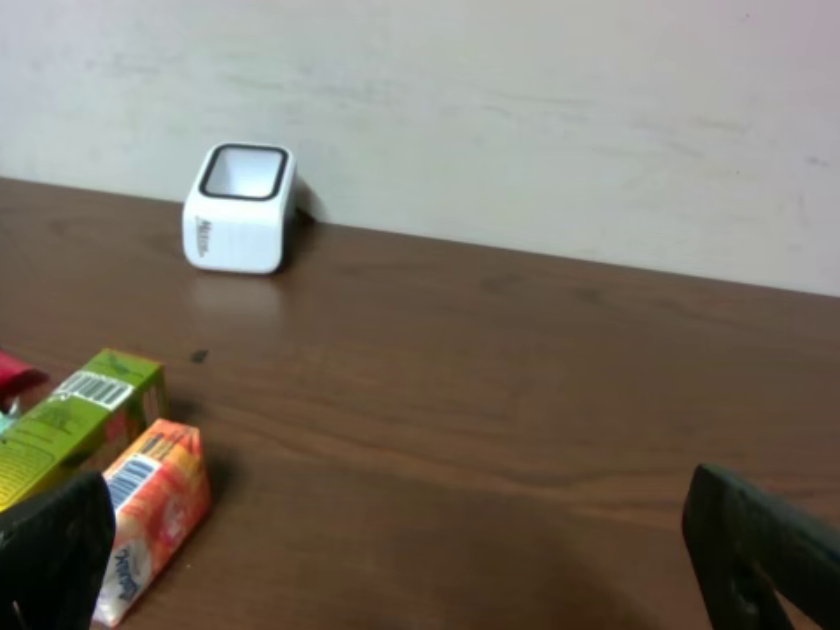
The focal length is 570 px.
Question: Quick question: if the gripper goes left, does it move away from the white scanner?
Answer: No

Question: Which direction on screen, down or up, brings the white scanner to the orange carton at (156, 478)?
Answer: Down

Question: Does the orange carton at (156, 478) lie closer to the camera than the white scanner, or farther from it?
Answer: Closer

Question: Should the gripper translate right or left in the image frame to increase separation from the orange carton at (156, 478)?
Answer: Right

